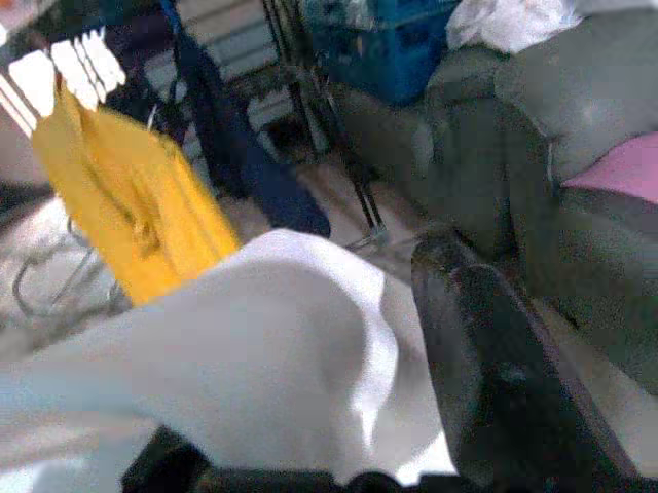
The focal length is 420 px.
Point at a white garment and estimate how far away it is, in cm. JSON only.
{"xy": [508, 26], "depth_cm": 70.6}
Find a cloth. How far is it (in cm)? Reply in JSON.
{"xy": [126, 184], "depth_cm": 64.0}
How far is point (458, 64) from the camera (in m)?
0.81
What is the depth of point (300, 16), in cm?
122.2
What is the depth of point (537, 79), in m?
0.64
